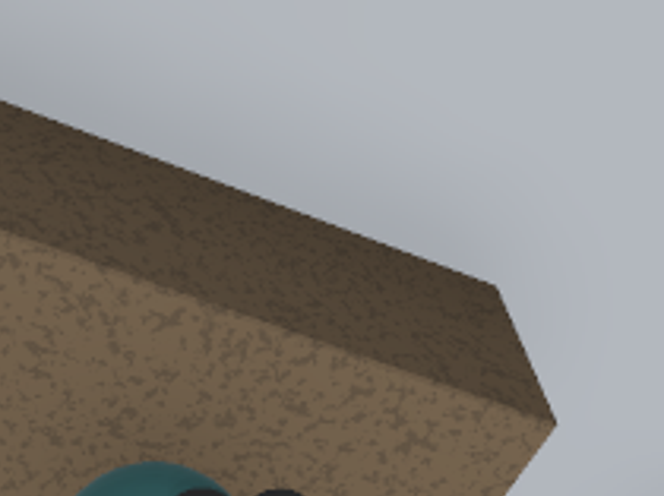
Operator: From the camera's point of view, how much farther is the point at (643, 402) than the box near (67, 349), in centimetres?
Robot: About 9.3 centimetres.
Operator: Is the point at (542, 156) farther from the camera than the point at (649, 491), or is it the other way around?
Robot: It's the point at (649, 491).
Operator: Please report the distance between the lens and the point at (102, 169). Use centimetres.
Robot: 21.2 centimetres.
